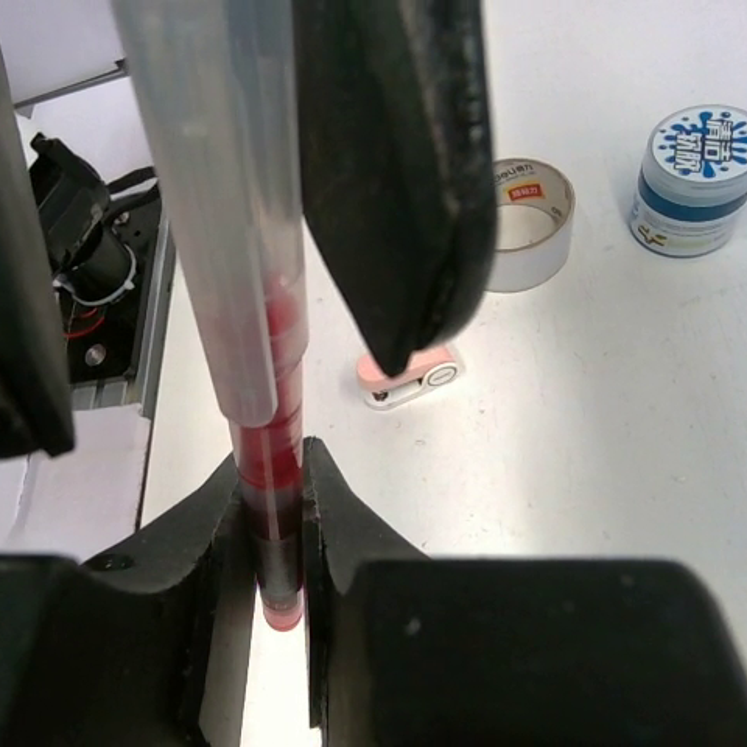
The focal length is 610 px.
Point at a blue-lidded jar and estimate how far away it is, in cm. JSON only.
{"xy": [705, 154], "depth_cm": 35.5}
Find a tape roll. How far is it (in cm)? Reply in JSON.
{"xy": [536, 198], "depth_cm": 44.7}
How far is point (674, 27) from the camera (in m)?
0.493
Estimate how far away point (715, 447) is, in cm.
35.0
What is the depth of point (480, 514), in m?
0.373
